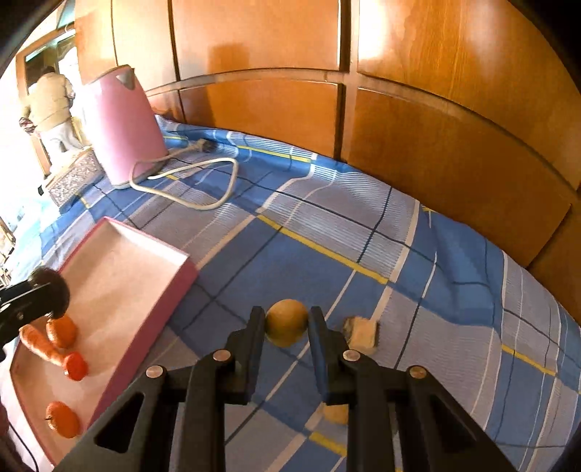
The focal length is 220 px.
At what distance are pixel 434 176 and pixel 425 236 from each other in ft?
0.318

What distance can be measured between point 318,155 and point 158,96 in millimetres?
491

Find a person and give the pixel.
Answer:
(51, 105)

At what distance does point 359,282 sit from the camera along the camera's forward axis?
210mm

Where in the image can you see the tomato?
[75, 366]

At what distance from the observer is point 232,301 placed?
0.200 m

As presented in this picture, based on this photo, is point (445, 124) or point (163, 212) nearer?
point (445, 124)

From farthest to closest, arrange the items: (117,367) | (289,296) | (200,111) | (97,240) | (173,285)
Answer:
(200,111) > (97,240) > (289,296) > (173,285) > (117,367)

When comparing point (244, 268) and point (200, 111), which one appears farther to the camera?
point (200, 111)

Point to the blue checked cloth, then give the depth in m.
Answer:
[363,225], 0.244 m

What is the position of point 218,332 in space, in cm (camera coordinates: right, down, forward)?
(-5.9, 6.9, 18.1)

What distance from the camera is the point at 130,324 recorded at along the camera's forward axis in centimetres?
17.4

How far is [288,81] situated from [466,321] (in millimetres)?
387

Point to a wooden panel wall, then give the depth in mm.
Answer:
[435, 127], 200 mm

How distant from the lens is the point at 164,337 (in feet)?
0.569

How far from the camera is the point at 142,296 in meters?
0.194

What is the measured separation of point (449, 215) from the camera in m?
0.263

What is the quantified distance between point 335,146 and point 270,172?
10.9 centimetres

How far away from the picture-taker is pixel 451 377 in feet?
0.443

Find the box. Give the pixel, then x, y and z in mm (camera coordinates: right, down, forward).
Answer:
(182,283), at (-96, 28, 190)

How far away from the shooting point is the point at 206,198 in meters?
0.294

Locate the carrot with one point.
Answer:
(38,345)

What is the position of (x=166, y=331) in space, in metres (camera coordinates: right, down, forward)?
(-0.110, 0.073, 0.177)
